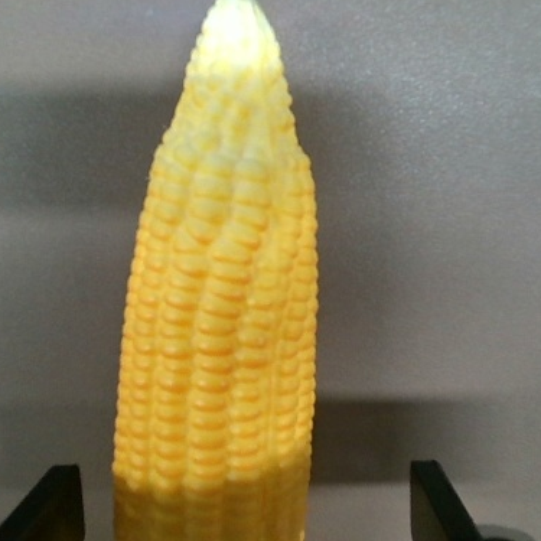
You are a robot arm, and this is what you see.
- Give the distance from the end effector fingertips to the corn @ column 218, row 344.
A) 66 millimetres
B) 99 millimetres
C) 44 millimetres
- A
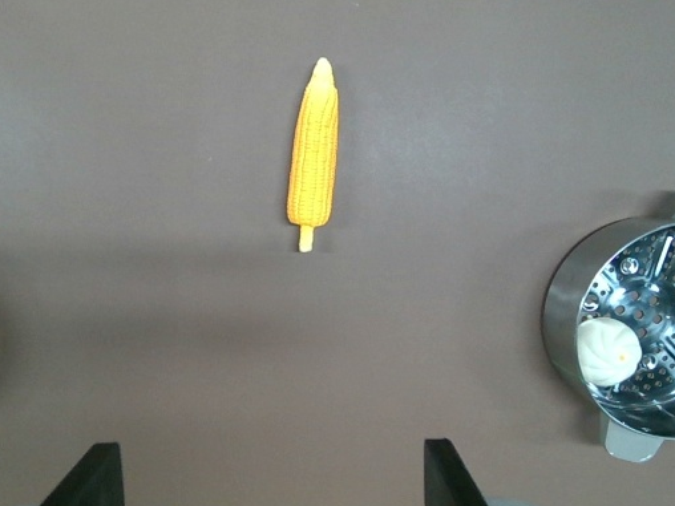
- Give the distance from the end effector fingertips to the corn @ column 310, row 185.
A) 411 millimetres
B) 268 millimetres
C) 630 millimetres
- A
